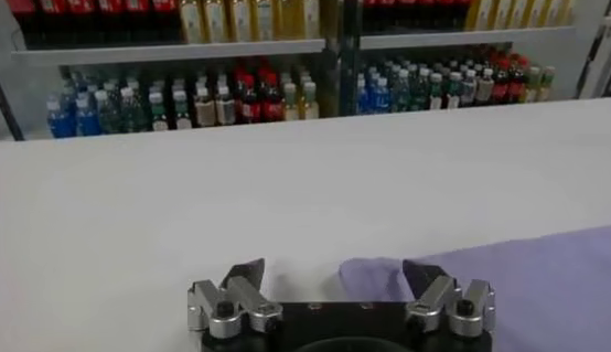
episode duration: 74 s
Which one is more in the foreground, the surface at <257, 7> or the point at <554, 294>?
It's the point at <554, 294>.
What's the depth of the surface at <582, 193> in this frame?
32.7 cm, roughly.
From the camera, how far is the surface at <204, 85>?
It's 124.8 cm away.
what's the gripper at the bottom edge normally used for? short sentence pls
It's used for grasping and holding objects.
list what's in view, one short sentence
A black and silver gripper, a white surface, a purple cloth, and shelves of bottled drinks in the background.
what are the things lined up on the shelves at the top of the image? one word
Bottles
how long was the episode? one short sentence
The episode lasted 74 s.
How far is the surface at <200, 93> from where the picture was taken?
That's 118.6 cm.
